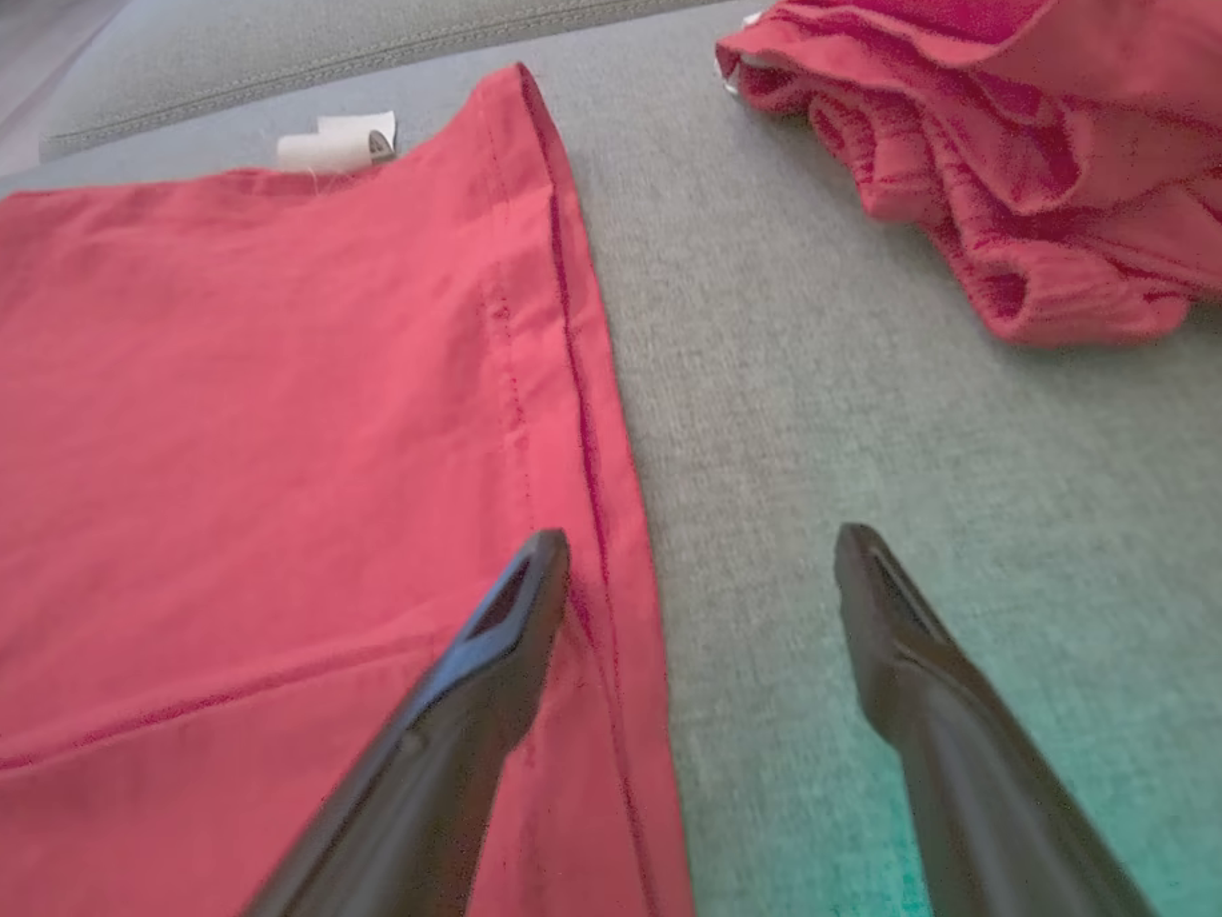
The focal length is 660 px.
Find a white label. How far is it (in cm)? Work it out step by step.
Pixel: (336, 142)
Endpoints: (277, 149), (394, 139)
Size in pixels = √((394 − 277)² + (149 − 139)²) = 117 px
Real size ≈ 3.2 cm
Distance = focal length × real size / size in pixels = 660 × 3.2 / 117 = 18.1 cm
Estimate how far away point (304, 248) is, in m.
0.166
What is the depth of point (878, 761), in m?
0.094
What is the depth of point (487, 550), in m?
0.115
